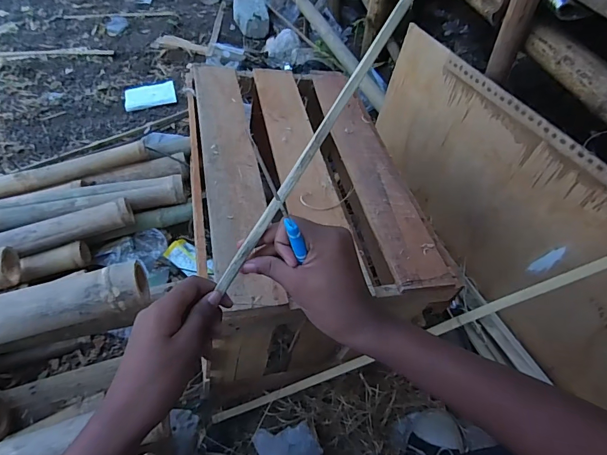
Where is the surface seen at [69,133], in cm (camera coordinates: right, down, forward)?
(-77.7, -31.3, 128.7)

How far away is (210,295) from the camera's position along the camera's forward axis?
0.351m

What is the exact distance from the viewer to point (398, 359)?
31.2cm

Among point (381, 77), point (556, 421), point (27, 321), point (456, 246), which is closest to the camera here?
point (556, 421)

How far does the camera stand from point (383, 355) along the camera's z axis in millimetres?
315

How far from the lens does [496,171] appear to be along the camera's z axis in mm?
769

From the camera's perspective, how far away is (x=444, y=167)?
2.949 ft

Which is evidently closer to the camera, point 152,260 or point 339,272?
point 339,272

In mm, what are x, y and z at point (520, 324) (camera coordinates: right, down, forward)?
(436, 196, 783)

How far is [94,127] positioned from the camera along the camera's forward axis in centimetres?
130.8

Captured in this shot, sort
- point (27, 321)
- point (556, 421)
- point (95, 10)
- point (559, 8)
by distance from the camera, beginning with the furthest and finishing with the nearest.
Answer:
point (95, 10)
point (559, 8)
point (27, 321)
point (556, 421)

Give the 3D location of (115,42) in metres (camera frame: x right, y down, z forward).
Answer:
(-0.784, -0.772, 1.616)

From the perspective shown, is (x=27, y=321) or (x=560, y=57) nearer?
(x=27, y=321)

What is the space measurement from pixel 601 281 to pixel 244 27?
5.061 feet

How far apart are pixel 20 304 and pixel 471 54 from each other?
1.437 metres

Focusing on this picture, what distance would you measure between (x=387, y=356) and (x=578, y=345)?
1.842 ft

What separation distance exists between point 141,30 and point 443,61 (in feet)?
4.529

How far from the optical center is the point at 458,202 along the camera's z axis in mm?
865

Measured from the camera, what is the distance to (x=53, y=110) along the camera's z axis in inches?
53.88

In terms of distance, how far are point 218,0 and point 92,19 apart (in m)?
0.575

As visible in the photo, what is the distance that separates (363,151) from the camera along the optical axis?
716 millimetres

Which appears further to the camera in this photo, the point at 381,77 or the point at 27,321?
the point at 381,77

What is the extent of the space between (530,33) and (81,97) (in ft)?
4.653
